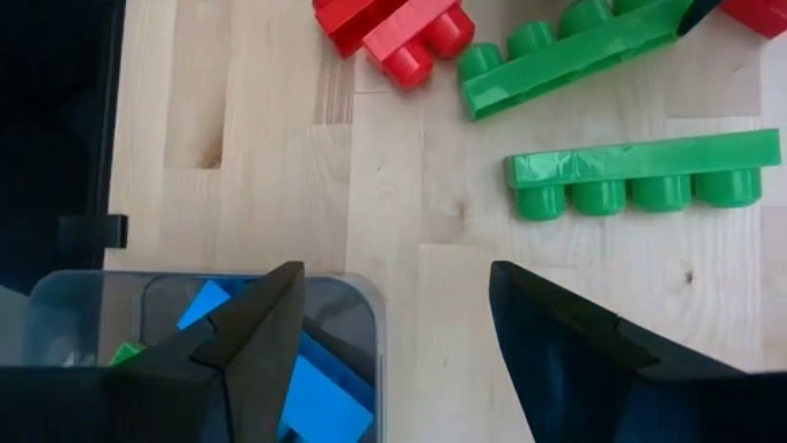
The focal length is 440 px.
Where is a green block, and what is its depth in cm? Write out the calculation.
Position in the image: (703, 167)
Opposite edges: (640, 142), (647, 211)
Apparent size = √((647 - 640)² + (211 - 142)²) = 69 px
True size ≈ 3.8 cm
Depth = focal length × true size / apparent size = 440 × 3.8 / 69 = 24.2 cm
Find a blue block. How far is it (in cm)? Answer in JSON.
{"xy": [328, 411], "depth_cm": 24.6}
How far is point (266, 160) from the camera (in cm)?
30.5
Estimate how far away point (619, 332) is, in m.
0.069
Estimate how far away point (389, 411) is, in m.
0.276
